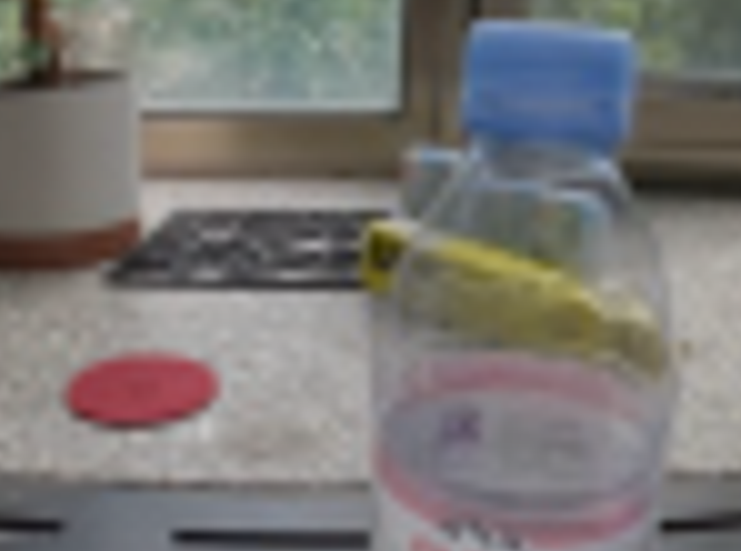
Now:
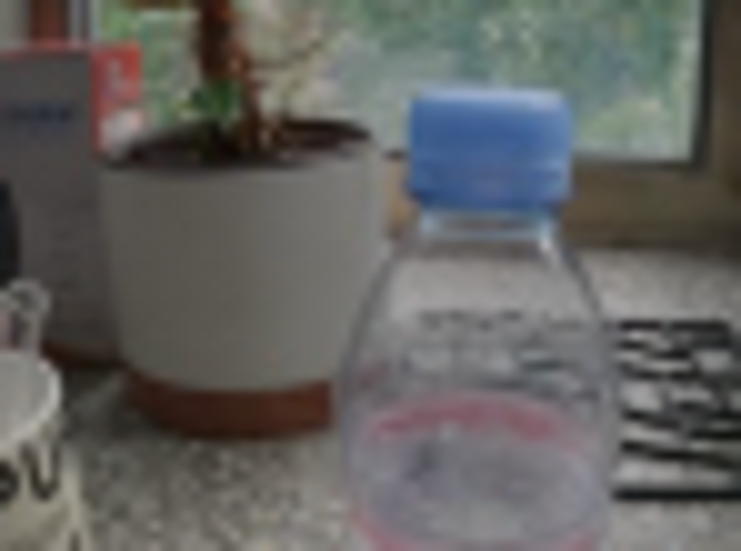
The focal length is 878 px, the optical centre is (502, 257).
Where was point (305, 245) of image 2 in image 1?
[85, 139]
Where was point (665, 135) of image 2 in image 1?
[379, 91]
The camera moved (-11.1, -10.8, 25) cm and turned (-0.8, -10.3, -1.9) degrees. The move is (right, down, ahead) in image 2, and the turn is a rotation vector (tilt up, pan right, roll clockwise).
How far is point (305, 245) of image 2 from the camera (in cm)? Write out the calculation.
In image 1: (85, 139)
Lens distortion: too large to triangulate
Depth by eye ~ 44.6 cm
